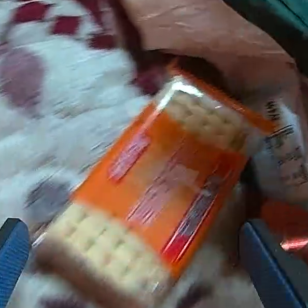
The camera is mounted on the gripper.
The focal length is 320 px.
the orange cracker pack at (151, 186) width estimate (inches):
2.3
